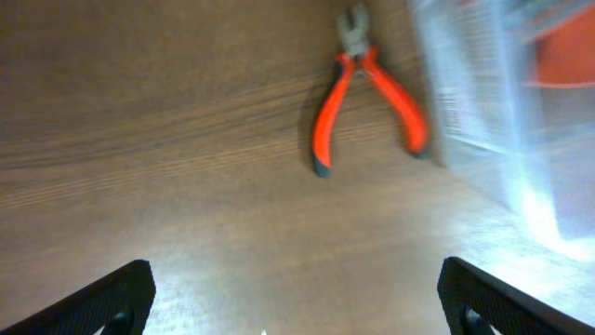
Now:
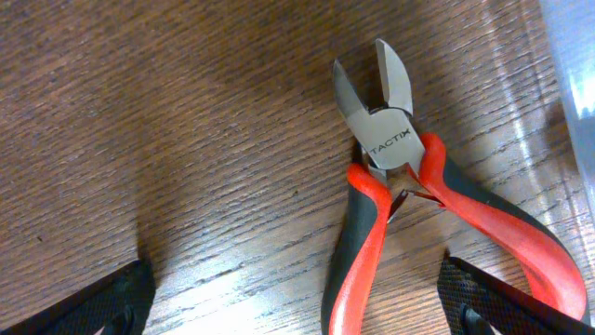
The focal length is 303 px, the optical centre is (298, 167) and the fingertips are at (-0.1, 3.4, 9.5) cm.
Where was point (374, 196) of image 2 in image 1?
[345, 63]
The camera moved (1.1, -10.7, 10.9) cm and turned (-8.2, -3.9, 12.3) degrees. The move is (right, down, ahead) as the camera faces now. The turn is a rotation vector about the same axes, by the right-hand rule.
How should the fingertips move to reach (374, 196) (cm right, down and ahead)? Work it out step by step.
In image 1: (345, 63)
Lens distortion: small
With the camera's turn undone = (345, 63) rotated by (8.2, 3.9, -12.3) degrees = (340, 0)
Shift in y = 0 − 196 = -196 px
Pixels from centre = 0 − 167 = -167 px
Depth = (focal length × move down − pixels from centre × move ahead) ÷ shift = (303 × (-10.7) − (-167) × 10.9) ÷ (-196) = (-3242.1 − (-1820.3)) ÷ (-196) = -1421.8 ÷ (-196) = 7.3 cm
Right of the camera = (x − centre x) × depth ÷ focal length = (374 − 298) × 7.3 ÷ 303 = 1.8 cm
Down from the camera = (y − centre y) × depth ÷ focal length = (196 − 167) × 7.3 ÷ 303 = 0.7 cm
Offset = (right, down, depth) − fingertips = (1.8, 0.7, 7.3) − (-0.1, 3.4, 9.5) = (1.9, -2.7, -2.2) cm
Between the fingers? no
